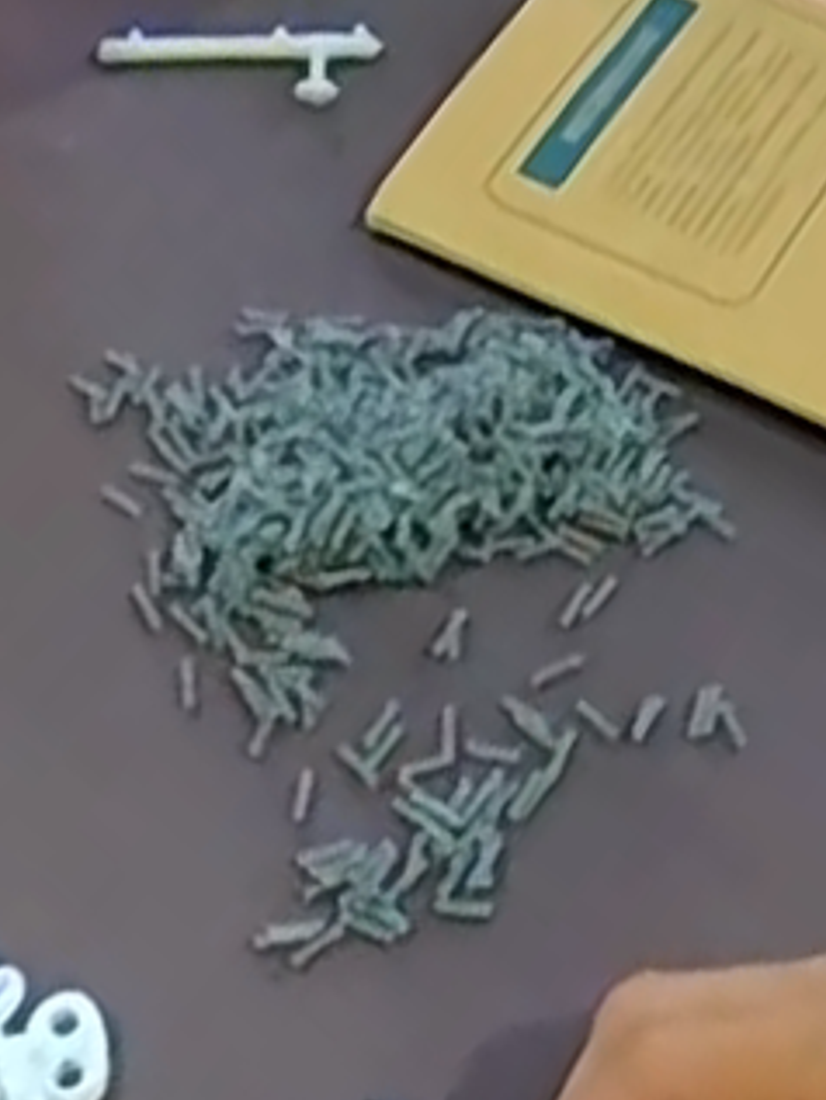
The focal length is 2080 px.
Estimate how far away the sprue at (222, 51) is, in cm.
57.4
